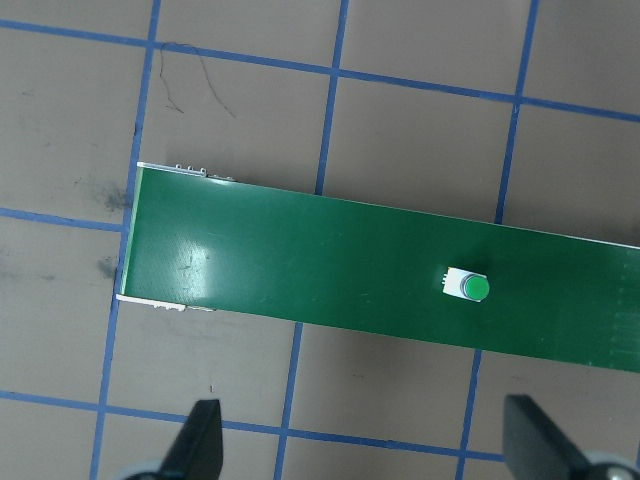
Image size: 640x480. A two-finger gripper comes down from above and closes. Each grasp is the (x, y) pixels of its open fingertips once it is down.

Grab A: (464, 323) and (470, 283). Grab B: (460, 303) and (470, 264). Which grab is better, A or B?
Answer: B

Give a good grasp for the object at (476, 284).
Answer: [[457, 304], [473, 262]]

